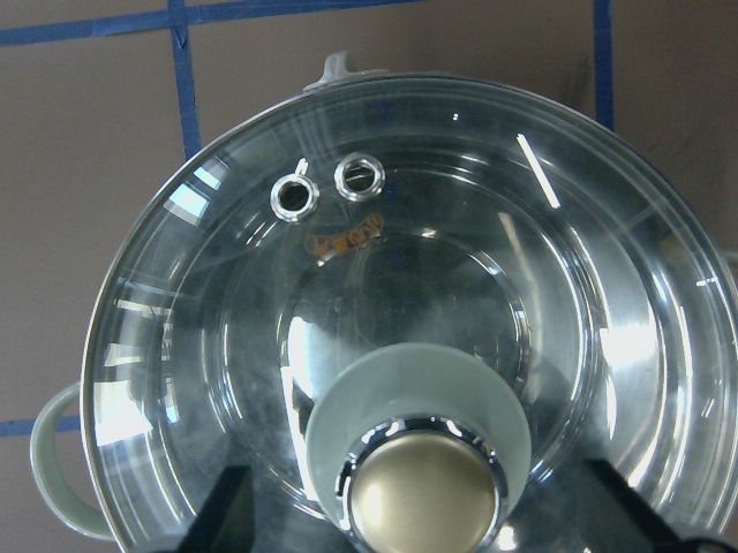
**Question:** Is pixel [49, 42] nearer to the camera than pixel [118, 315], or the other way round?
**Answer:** pixel [118, 315]

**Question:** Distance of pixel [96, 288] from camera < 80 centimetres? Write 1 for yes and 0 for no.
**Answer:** 1

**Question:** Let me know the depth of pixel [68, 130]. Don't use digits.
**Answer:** thirty-two centimetres

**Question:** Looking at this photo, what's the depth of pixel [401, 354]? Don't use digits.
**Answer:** sixteen centimetres

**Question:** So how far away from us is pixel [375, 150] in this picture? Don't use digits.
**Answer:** twenty centimetres

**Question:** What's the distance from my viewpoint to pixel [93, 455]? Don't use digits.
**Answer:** twenty centimetres

